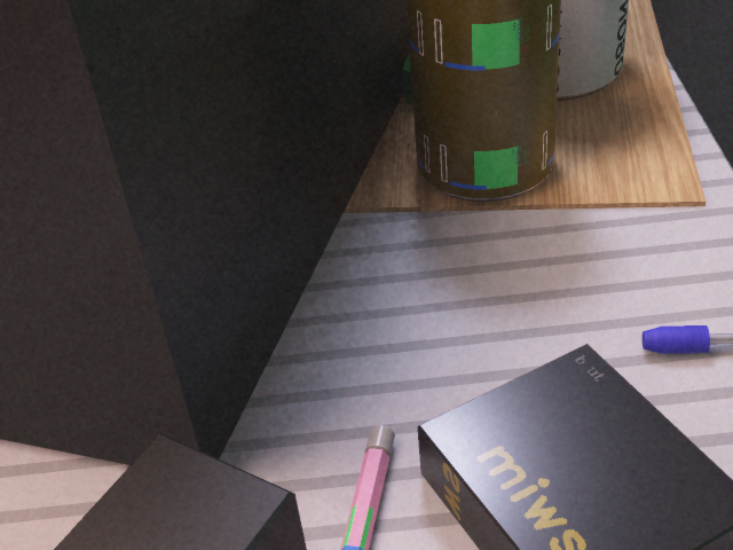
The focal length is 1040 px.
| depth of the plug at pixel (x=682, y=339) | 39.6 centimetres |
| the spot at (x=432, y=0) to the plug at pixel (x=682, y=339) dist | 16.7 centimetres |
| deeper object, the spot at (x=512, y=431) vs the spot at (x=432, y=0) | the spot at (x=432, y=0) |
| the spot at (x=498, y=5) camera depth | 41.3 centimetres |
| line length the spot at (x=512, y=431) to the spot at (x=498, y=5) | 17.3 centimetres |
| the spot at (x=151, y=295) depth | 31.4 centimetres |
| distance the spot at (x=151, y=295) to the spot at (x=367, y=103) | 21.5 centimetres |
| range the spot at (x=29, y=370) to the spot at (x=403, y=9) | 28.3 centimetres |
